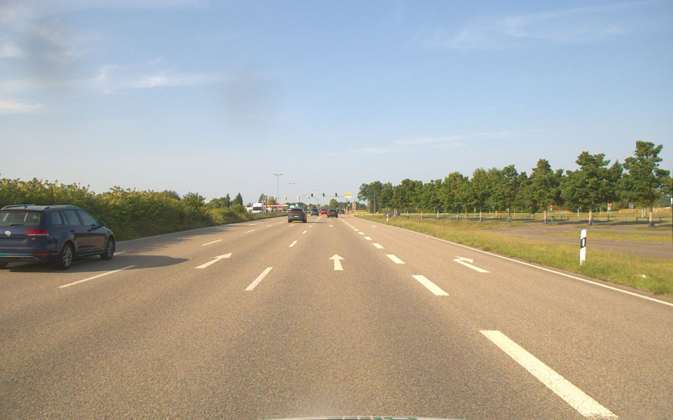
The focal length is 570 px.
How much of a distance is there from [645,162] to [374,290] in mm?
56244

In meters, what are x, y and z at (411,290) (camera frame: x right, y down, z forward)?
(1.32, 1.53, 10.80)

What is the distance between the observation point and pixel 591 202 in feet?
215

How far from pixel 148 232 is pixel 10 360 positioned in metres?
24.3

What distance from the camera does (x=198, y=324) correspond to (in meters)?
7.46

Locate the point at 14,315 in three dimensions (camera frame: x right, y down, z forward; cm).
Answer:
(-461, 146, 796)

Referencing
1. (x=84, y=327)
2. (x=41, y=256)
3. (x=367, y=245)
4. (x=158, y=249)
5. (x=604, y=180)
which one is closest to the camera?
(x=84, y=327)

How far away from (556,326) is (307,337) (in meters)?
3.40

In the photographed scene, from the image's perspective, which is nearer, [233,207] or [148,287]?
[148,287]

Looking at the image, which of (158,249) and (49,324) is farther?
(158,249)

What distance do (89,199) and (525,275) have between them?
17.7 metres

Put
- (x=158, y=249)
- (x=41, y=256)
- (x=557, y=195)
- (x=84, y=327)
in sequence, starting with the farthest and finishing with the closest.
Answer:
(x=557, y=195), (x=158, y=249), (x=41, y=256), (x=84, y=327)

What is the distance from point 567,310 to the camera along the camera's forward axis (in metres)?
8.82

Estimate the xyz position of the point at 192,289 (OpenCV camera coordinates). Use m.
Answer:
(-2.81, 1.48, 10.62)

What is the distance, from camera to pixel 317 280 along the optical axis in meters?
12.2

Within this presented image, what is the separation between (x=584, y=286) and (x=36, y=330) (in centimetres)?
995

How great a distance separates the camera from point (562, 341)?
265 inches

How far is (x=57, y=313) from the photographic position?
8.09m

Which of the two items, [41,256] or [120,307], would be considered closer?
[120,307]

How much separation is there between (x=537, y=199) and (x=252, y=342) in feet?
238

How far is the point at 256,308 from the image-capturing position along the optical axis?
8.67 metres

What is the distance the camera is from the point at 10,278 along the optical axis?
1186 centimetres

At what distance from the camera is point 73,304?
29.2 ft
